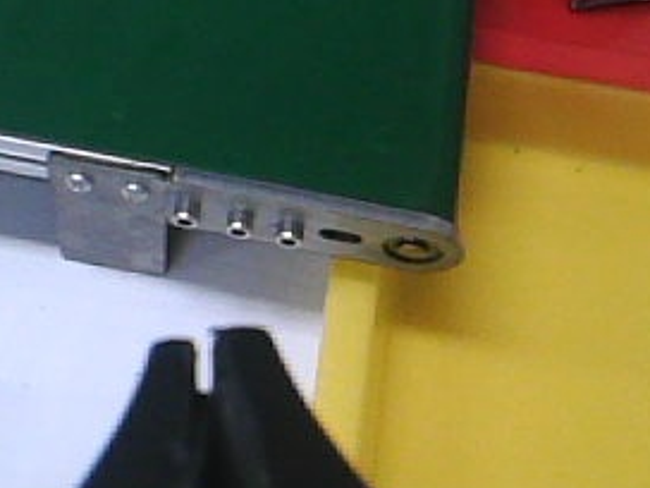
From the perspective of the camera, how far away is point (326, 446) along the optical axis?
0.093 m

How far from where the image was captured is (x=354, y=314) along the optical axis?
0.348 metres

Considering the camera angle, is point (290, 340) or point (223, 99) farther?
point (290, 340)

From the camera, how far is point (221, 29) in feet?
1.092

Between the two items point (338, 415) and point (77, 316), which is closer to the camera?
point (338, 415)

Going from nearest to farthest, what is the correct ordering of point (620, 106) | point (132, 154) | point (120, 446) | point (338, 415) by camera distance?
point (120, 446), point (132, 154), point (338, 415), point (620, 106)

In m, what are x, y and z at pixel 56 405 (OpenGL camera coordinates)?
(-0.081, -0.048, -0.356)

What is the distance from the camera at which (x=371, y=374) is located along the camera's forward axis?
349mm

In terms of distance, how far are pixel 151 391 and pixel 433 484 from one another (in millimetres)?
271

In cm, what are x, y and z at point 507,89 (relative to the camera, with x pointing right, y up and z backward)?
(6.0, 5.1, -39.3)

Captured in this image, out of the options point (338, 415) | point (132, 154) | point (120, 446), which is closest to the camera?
point (120, 446)

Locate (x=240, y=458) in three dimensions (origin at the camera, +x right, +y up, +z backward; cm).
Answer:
(-0.6, -1.6, -9.1)

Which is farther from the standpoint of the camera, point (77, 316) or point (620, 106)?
point (620, 106)

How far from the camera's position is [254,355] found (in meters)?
0.109

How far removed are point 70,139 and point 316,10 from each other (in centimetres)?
8.2

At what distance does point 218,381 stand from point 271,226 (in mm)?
221

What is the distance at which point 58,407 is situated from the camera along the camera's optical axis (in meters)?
0.355

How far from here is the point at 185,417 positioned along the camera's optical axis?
9.6 centimetres

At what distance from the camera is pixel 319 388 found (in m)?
0.338

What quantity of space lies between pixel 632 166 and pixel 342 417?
0.475 ft

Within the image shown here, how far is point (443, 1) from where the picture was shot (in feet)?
1.139

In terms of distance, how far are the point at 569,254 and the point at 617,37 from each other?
0.299ft

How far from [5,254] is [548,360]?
173mm
